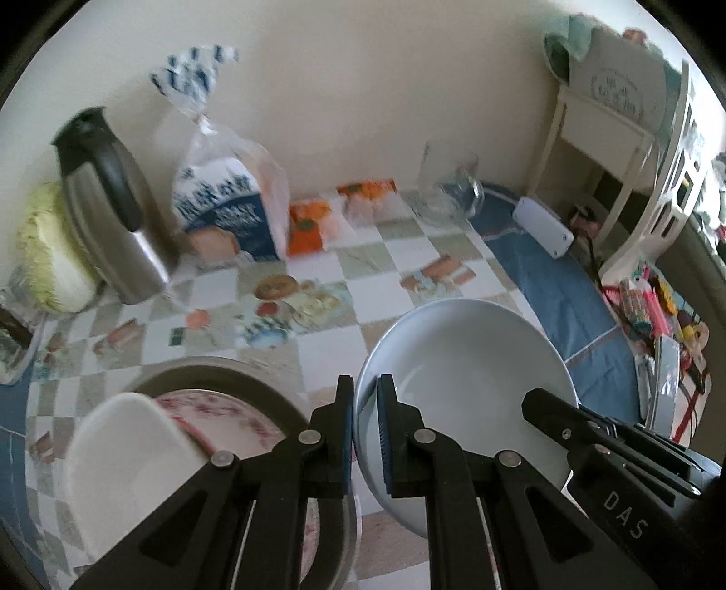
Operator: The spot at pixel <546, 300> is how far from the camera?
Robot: The depth is 32.2 centimeters.
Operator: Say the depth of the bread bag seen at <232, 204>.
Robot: I'd estimate 26.1 centimeters.
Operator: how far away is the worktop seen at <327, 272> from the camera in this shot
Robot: 33.4 centimeters or so.
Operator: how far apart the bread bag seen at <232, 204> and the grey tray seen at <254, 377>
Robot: Close to 18.7 centimeters.
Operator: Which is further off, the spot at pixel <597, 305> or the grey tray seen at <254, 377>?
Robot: The spot at pixel <597, 305> is farther.
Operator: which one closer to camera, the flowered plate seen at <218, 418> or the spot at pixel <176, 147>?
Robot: Should be the flowered plate seen at <218, 418>.
